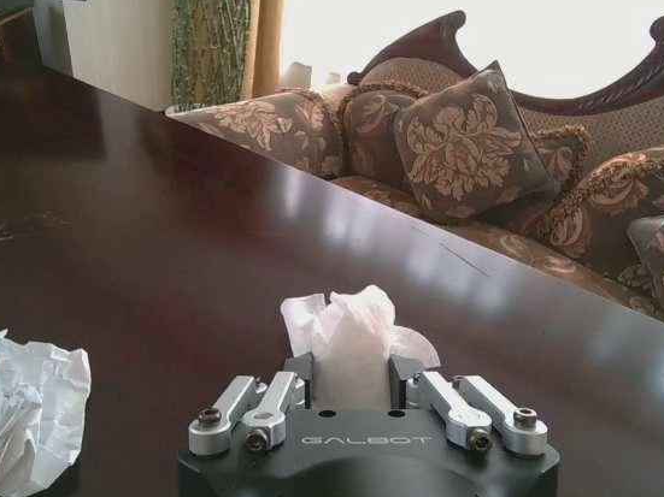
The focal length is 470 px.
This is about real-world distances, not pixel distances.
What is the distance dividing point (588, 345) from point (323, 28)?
7.843 feet

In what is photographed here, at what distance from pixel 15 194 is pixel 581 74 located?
199.9cm

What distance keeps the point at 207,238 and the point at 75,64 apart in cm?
238.3

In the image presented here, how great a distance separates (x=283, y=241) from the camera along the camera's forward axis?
1.085ft

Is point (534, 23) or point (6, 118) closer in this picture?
point (6, 118)

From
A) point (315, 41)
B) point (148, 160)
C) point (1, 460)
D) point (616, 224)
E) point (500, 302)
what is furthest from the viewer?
point (315, 41)

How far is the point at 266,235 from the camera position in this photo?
0.336 metres

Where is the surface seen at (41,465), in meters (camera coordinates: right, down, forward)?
(-0.099, 0.074, 0.157)

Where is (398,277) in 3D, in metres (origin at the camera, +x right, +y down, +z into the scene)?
(0.044, 0.019, 0.313)

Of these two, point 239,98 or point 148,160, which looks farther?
point 239,98

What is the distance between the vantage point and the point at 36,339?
0.728ft

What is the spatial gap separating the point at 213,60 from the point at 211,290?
73.55 inches

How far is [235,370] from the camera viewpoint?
22.5 centimetres

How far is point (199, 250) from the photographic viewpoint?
0.306 m

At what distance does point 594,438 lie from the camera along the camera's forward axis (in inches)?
8.63

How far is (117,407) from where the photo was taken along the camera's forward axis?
19.6 centimetres

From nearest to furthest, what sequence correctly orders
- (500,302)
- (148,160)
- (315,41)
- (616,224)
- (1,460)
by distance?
1. (1,460)
2. (500,302)
3. (148,160)
4. (616,224)
5. (315,41)

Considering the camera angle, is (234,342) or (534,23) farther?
(534,23)

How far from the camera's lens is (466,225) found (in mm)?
1225

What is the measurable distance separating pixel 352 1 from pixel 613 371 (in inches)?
91.19

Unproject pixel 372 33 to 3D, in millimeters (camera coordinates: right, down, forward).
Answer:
(192, -1010, 2226)

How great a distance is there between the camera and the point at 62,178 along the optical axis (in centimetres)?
36.1

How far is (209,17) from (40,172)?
1.693 metres
